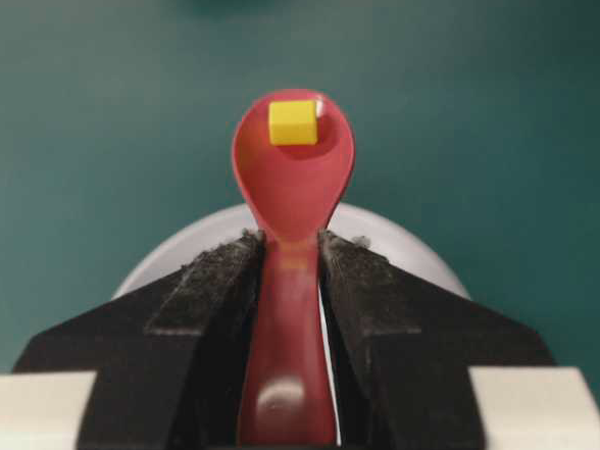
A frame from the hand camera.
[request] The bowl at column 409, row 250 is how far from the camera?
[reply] Maybe 0.282 m.
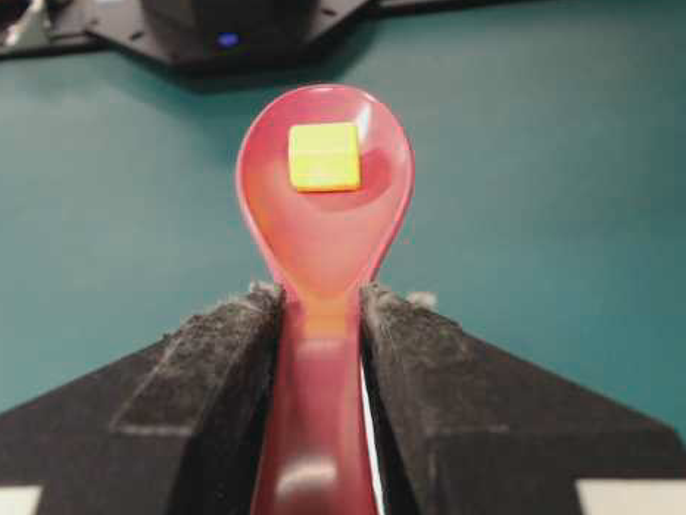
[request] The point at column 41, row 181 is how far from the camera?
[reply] Maybe 0.565 m.
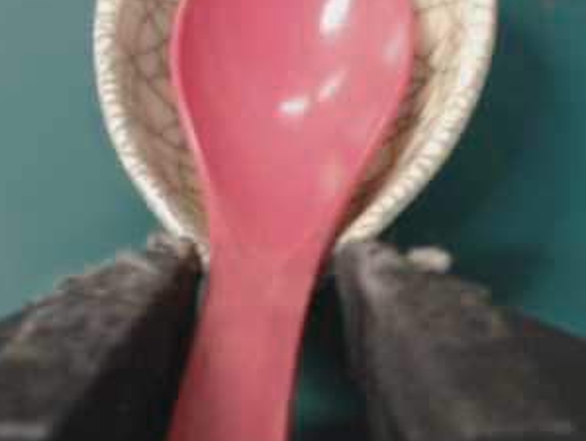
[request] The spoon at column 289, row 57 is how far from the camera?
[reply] Maybe 0.203 m.
